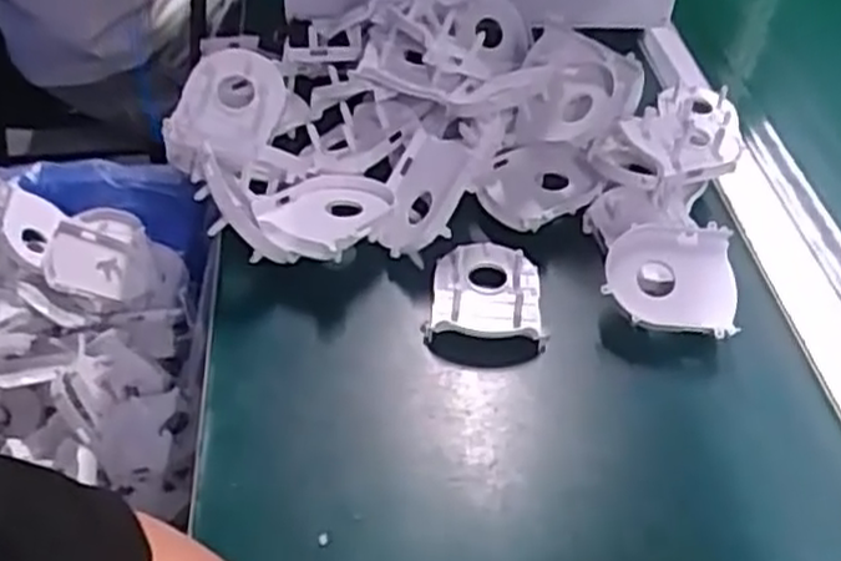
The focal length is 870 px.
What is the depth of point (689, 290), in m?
0.524
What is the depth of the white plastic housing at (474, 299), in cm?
52.9
